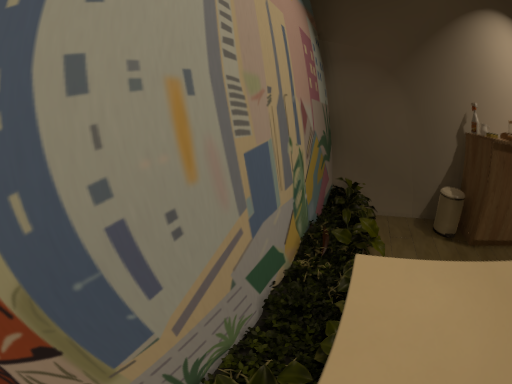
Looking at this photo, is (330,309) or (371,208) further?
(371,208)

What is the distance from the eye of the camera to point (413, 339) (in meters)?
0.09

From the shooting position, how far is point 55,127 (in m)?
0.15

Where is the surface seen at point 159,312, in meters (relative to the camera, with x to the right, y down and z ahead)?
(-0.186, 0.232, 0.304)

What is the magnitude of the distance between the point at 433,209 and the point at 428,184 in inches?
10.49

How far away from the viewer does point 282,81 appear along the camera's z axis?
721 mm

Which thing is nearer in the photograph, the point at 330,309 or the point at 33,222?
the point at 33,222

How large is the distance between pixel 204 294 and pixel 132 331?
0.646 feet

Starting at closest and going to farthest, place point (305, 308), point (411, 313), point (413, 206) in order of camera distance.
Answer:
point (411, 313) < point (305, 308) < point (413, 206)

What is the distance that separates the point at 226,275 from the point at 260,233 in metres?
0.19

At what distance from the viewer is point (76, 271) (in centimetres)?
18.1

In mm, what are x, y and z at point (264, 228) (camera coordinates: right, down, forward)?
(28, 122, 656)

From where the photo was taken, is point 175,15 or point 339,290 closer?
point 175,15

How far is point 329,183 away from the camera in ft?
5.60

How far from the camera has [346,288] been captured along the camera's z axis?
2.315 ft

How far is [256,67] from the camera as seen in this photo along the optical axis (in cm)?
54.7

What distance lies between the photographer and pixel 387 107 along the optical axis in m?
1.36

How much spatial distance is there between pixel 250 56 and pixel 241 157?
32.5 centimetres

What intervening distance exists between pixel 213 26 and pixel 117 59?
0.919 ft

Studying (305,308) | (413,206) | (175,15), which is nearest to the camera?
(175,15)

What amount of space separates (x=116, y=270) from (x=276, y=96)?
2.329 feet

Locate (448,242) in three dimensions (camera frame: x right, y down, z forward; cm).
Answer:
(155.9, 40.9, 104.0)

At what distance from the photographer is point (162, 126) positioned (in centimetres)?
30.5
